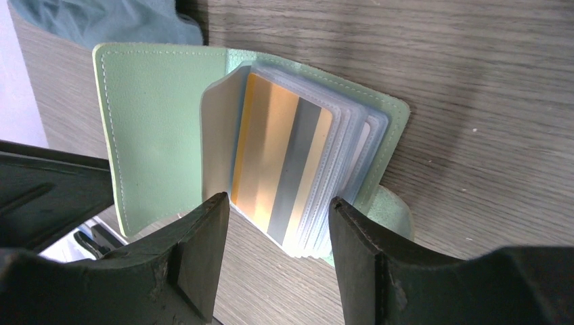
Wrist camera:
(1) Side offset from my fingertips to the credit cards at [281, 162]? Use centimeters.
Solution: 0.2 cm right
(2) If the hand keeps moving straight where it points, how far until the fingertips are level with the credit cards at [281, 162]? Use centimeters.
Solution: 1.2 cm
